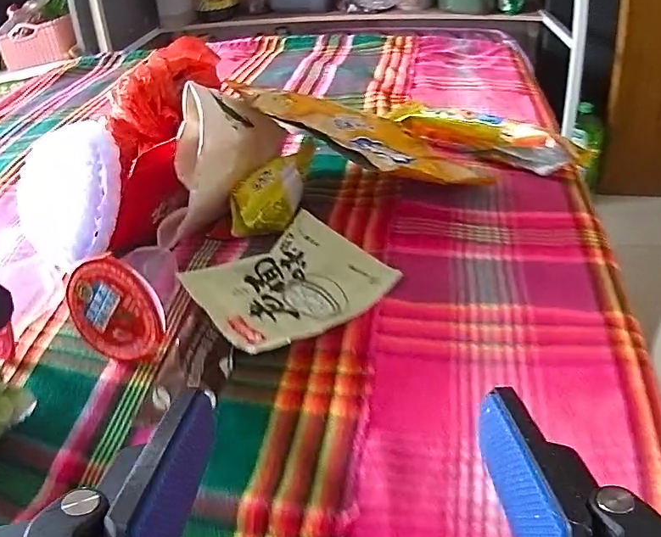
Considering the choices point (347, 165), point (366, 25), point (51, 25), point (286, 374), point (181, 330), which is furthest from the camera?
point (366, 25)

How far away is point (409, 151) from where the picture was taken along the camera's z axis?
276 mm

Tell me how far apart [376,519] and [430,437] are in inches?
1.37

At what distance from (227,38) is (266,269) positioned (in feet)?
4.16

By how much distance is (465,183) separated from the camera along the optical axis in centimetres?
25.6

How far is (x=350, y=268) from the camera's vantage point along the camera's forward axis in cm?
22.3

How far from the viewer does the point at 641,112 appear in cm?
100.1

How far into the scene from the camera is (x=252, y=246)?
25.0cm

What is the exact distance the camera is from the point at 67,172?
0.648ft

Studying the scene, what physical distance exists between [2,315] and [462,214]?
0.22 meters

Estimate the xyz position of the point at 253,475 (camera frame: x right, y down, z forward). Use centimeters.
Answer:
(-2.5, 6.5, 15.5)

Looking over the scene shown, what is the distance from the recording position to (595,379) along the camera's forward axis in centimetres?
17.1

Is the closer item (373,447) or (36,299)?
(373,447)

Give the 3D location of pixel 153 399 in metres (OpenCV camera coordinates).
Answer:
(-0.066, 0.049, 0.183)

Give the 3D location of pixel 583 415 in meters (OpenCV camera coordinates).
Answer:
(0.087, 0.051, 0.160)

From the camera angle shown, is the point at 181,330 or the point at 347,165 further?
the point at 347,165

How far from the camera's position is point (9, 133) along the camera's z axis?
42.7 centimetres

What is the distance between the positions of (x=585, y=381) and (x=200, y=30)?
1.32 m

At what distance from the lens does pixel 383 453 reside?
158mm

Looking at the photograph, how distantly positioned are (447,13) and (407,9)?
96 mm

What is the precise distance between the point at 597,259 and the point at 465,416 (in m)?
0.11

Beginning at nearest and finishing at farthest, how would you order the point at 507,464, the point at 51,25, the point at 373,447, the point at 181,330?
the point at 507,464, the point at 373,447, the point at 181,330, the point at 51,25
